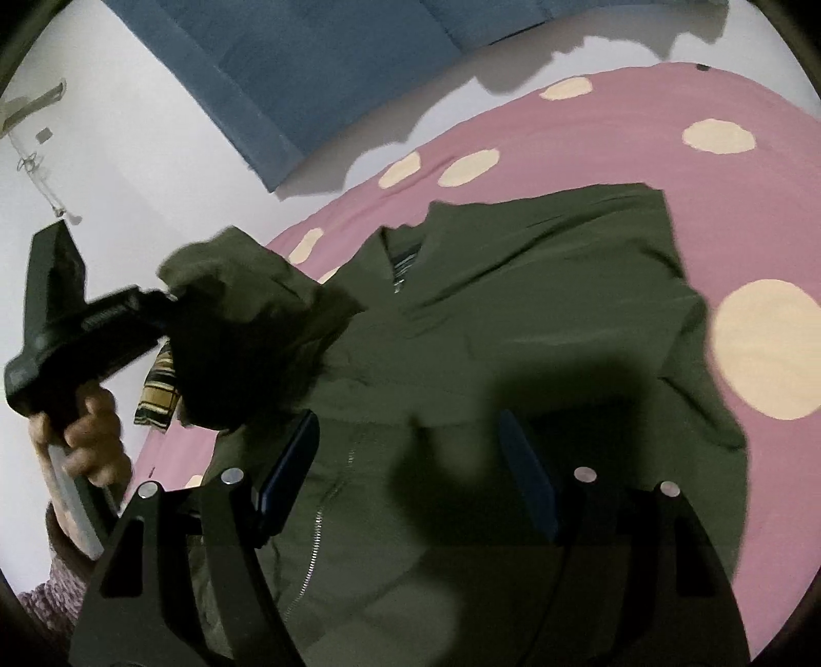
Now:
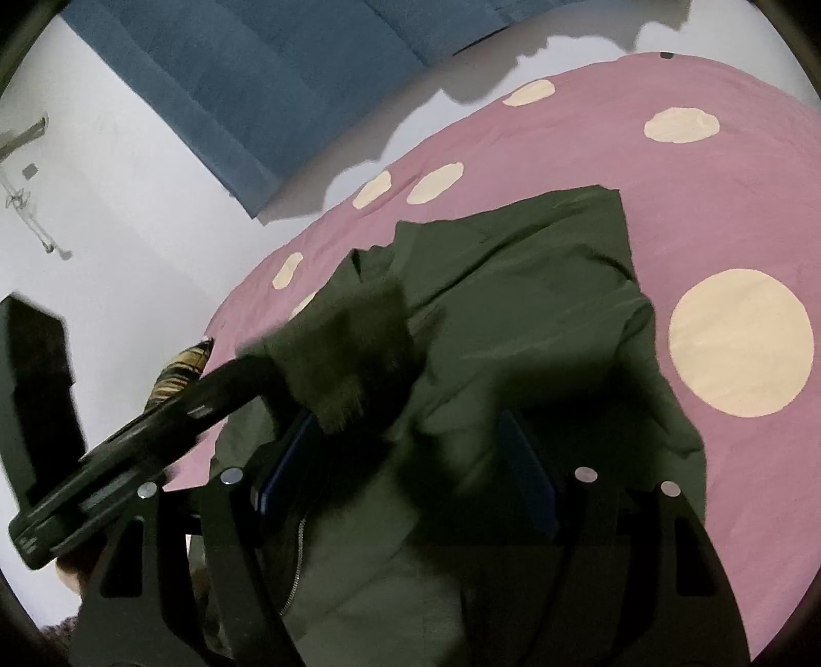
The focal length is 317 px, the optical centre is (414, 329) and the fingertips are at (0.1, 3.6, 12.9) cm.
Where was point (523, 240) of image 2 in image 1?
[574, 228]
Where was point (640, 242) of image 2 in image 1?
[684, 244]
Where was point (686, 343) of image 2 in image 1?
[729, 344]
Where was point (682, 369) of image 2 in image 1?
[725, 369]
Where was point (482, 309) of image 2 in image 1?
[532, 293]
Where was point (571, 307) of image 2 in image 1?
[626, 298]
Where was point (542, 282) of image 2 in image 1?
[595, 271]
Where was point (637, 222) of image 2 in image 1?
[681, 224]
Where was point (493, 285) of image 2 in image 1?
[544, 268]
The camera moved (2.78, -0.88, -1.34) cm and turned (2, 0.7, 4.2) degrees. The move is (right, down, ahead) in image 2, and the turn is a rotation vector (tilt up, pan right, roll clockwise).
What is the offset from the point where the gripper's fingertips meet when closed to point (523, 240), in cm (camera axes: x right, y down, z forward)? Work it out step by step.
Match in image 1: (574, 228)
Lens distortion: too large to triangulate
Depth by eye ≈ 23.7 cm
Right of the camera ≈ 8.7 cm
Down from the camera ≈ -7.1 cm
Offset = (right, down, depth) - fingertips = (8.7, -7.1, 23.7) - (0.1, 3.6, 12.9) = (8.6, -10.7, 10.8) cm
Between the fingers? no
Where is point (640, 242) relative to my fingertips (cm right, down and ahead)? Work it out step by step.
Match in image 1: (684, 244)
Lens distortion: too large to triangulate
Depth by eye ≈ 18.1 cm
Right of the camera ≈ 16.3 cm
Down from the camera ≈ -6.3 cm
Offset = (right, down, depth) - fingertips = (16.3, -6.3, 18.1) - (0.1, 3.6, 12.9) = (16.2, -9.9, 5.2) cm
Between the fingers? no
